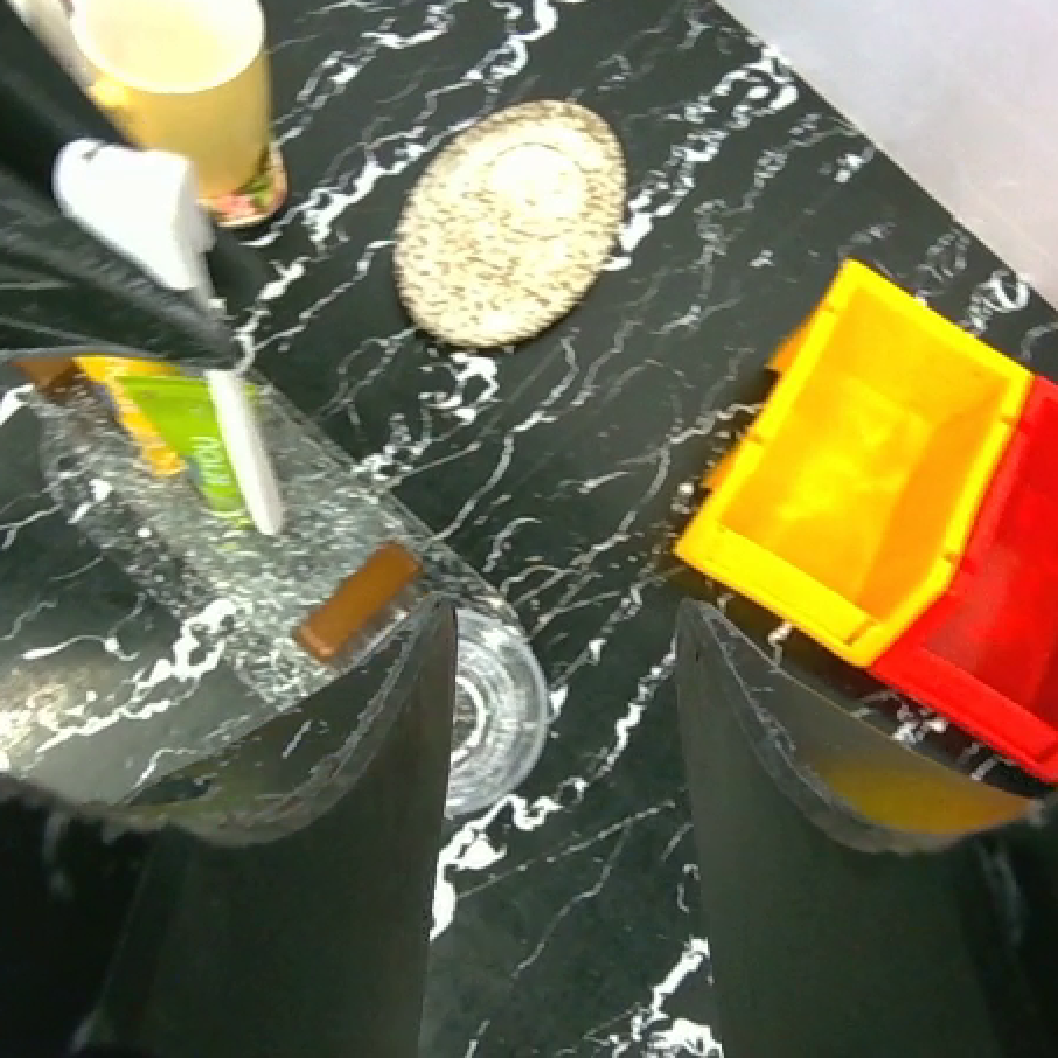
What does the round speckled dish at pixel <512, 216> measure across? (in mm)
Roughly 113 millimetres
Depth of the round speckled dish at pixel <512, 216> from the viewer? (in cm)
Roughly 54.4 centimetres
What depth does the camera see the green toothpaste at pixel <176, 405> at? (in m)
Roughly 0.332 metres
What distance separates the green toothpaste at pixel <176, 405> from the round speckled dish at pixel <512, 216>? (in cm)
Roughly 27.3 centimetres
